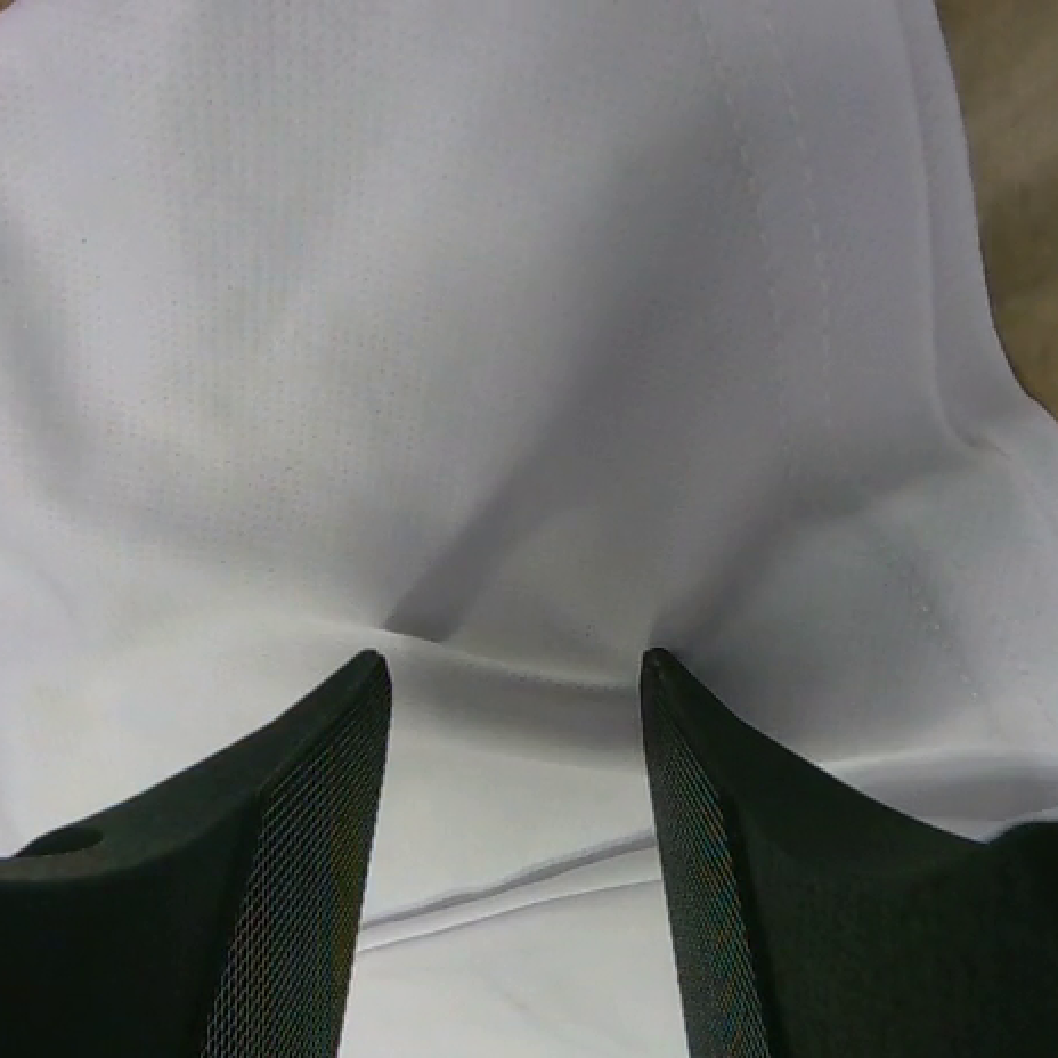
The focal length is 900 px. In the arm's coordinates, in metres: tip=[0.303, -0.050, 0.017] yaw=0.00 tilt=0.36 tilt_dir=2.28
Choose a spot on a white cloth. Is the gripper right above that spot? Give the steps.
White cloth: pixel (511, 343)
Spot straight below the gripper: (515, 656)
Offset right in the picture ≈ 0.001 m
Offset up in the picture ≈ 0.055 m
Picture right, in the arm's axes = (cos(yaw), sin(yaw)) = (cos(0.00), sin(0.00)) = (1.000, 0.000)
Picture up, in the arm's axes = (-sin(yaw), cos(yaw)) = (0.000, 1.000)
Move = offset right × picture right + offset up × picture up = 0.001 × (1.000, 0.000) + 0.055 × (0.000, 1.000) = (0.001, 0.055) m
New position = tip + move = (0.303, -0.050) + (0.001, 0.055) = (0.304, 0.005) m
Distance to move = √(0.001² + 0.055²) = 0.055 m
Lined up (within 0.02 m)? 0.055 ≥ 0.02, so no
